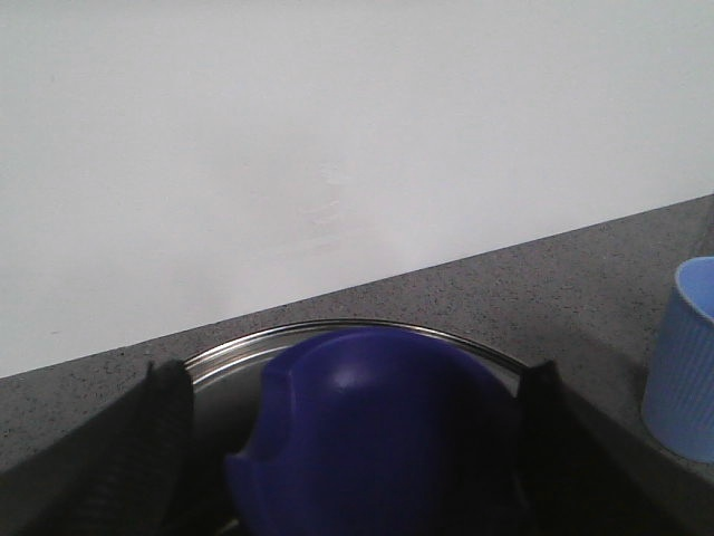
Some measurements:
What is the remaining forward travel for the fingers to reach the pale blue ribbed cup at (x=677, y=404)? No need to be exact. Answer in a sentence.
Only counting the approach direction, the pale blue ribbed cup at (x=677, y=404) is forward of the fingertip plane by 7 inches.

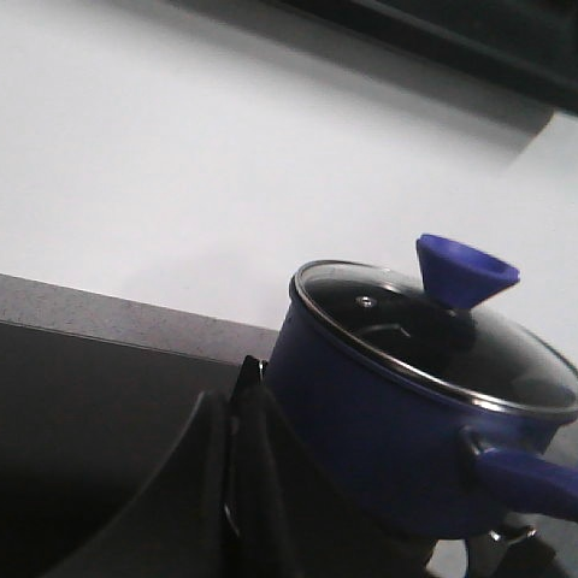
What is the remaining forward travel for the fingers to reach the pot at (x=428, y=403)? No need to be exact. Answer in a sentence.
Only counting the approach direction, the pot at (x=428, y=403) is forward of the fingertip plane by 5 inches.

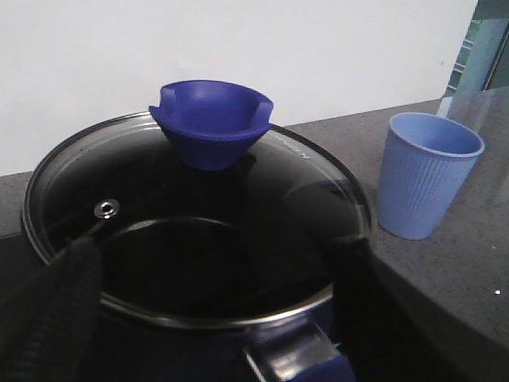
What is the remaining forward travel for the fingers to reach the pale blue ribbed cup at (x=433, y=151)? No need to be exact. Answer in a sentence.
Only counting the approach direction, the pale blue ribbed cup at (x=433, y=151) is forward of the fingertip plane by 10 inches.

